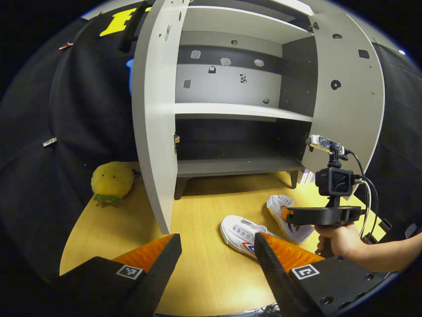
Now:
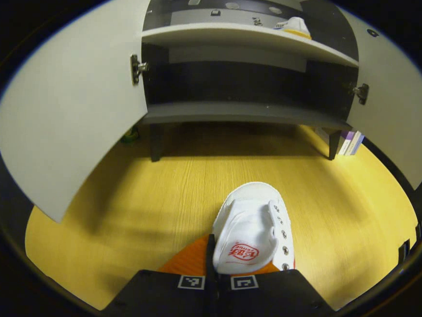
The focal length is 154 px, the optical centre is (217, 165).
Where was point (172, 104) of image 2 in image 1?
[189, 162]
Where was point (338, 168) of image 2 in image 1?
[298, 193]
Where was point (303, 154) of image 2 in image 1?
[274, 187]
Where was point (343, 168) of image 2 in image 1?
[303, 193]
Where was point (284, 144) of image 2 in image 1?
[260, 182]
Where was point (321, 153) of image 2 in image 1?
[286, 184]
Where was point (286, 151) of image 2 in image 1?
[261, 186]
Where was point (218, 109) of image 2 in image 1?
[220, 168]
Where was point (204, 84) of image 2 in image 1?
[202, 139]
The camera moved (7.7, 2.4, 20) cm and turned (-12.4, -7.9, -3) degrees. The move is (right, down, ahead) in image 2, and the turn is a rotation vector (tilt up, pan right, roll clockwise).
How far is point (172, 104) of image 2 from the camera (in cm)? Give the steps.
Same point in image 1: (189, 162)
Lens distortion: too large to triangulate
Depth ≈ 29.7 cm
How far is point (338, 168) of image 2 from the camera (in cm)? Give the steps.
Same point in image 1: (298, 193)
Lens distortion: too large to triangulate
Depth ≈ 32.8 cm
